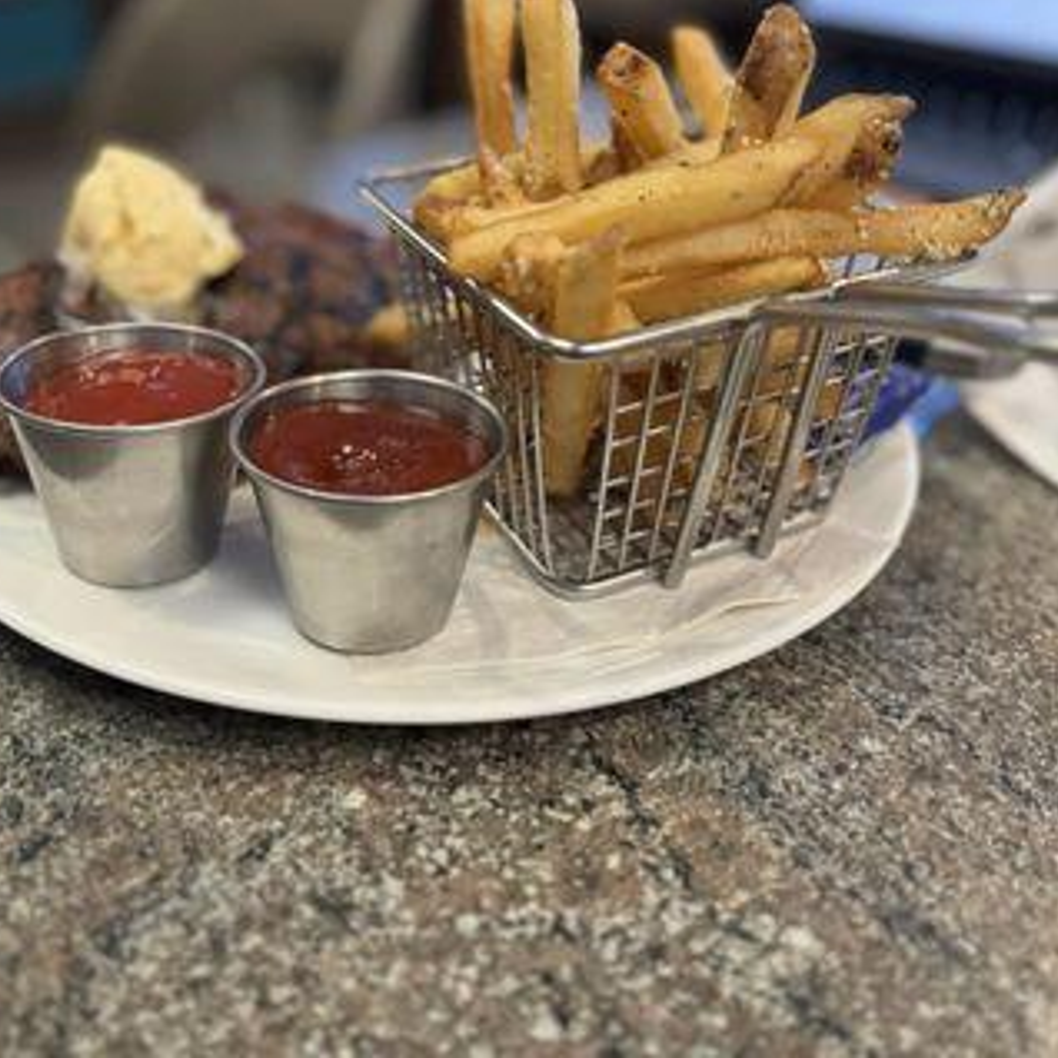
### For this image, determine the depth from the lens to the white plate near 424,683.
48.3 cm

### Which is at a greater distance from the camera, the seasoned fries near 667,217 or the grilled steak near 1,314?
the grilled steak

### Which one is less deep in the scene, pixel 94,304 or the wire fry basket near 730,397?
the wire fry basket near 730,397

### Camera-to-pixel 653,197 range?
48.6 cm

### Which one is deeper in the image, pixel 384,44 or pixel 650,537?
pixel 384,44

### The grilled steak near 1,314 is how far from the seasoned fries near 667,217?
20.2 cm

